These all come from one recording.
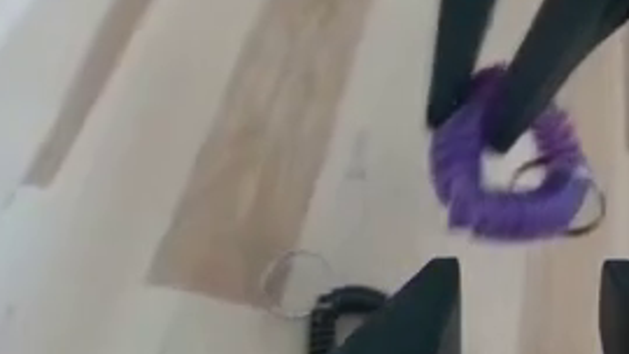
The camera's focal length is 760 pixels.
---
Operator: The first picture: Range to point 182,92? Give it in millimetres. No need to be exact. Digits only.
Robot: 315
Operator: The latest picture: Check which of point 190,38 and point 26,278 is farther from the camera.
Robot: point 190,38
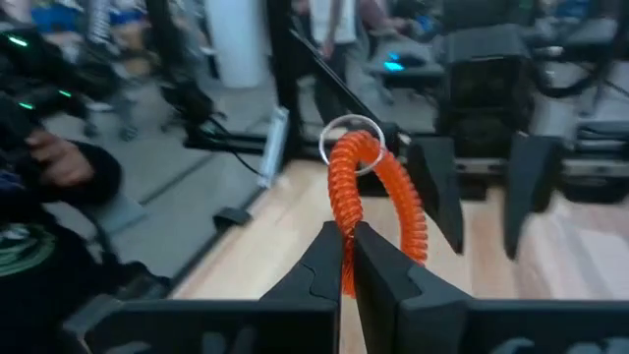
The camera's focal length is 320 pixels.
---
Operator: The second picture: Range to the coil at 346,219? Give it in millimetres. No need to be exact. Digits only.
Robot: 103
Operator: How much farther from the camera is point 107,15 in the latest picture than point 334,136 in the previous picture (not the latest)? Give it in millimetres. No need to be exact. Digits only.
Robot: 154
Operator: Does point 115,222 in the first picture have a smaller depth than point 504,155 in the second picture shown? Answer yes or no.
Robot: No.
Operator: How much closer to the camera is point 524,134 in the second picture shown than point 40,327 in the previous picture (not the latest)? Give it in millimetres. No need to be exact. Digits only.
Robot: 53
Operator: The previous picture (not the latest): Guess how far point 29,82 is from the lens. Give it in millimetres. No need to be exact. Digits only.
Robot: 308
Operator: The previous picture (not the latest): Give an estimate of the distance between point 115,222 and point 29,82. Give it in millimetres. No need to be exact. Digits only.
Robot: 70
